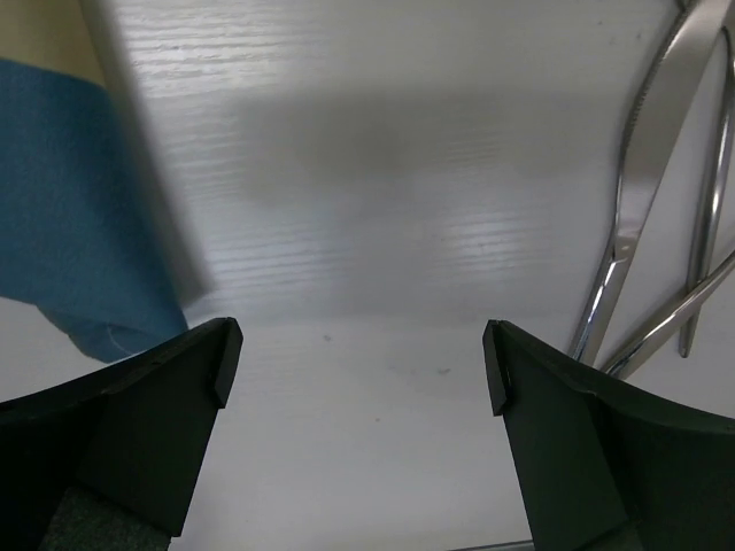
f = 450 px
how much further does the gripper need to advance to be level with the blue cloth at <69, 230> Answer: 3.0 cm.
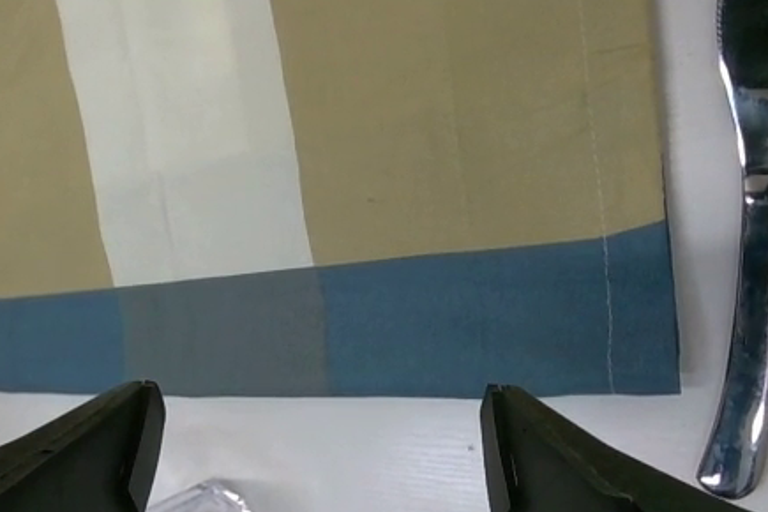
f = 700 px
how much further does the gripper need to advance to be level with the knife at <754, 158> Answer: 10.1 cm.
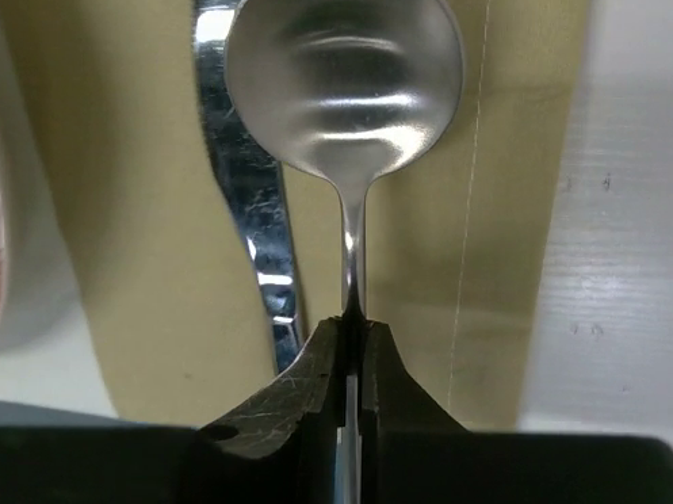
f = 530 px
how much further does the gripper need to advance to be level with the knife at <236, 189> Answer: 3.4 cm.
